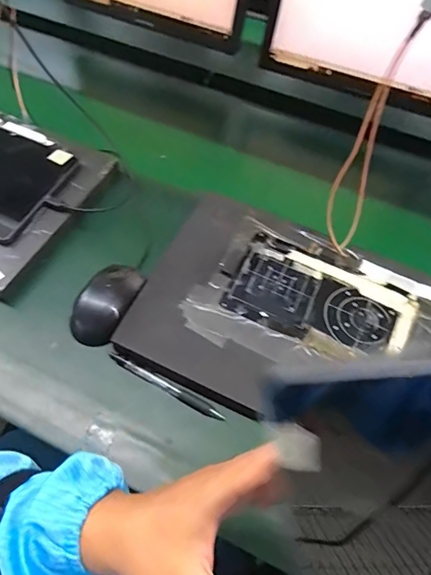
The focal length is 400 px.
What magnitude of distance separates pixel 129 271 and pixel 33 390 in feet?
0.560

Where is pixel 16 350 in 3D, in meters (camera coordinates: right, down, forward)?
(-0.222, 0.071, 0.431)

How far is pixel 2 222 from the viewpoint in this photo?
0.478 meters

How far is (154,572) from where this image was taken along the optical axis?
0.747ft

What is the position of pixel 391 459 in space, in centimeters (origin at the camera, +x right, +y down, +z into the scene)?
(17.4, 17.2, 41.5)

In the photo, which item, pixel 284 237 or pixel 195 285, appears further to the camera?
pixel 284 237

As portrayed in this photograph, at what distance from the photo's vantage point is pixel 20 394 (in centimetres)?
40.4

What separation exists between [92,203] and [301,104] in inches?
20.27

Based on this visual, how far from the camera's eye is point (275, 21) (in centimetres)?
67.8

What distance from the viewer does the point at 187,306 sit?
462 millimetres

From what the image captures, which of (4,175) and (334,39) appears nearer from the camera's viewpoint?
(4,175)

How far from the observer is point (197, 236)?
521mm

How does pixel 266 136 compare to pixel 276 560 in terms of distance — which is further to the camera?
pixel 266 136

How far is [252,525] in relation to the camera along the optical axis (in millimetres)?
376

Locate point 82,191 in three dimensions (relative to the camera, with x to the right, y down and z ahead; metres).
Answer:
(-0.183, -0.129, 0.542)

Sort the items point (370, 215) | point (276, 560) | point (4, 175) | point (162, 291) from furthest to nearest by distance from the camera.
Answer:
point (370, 215) → point (4, 175) → point (162, 291) → point (276, 560)

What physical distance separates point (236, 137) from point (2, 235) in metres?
0.551

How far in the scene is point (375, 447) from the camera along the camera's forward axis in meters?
0.421

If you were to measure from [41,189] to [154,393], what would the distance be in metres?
0.302

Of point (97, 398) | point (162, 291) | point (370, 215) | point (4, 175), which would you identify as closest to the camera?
point (97, 398)

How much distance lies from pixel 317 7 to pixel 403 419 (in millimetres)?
619

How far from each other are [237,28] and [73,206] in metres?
0.463

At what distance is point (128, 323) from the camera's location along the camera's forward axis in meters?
0.443
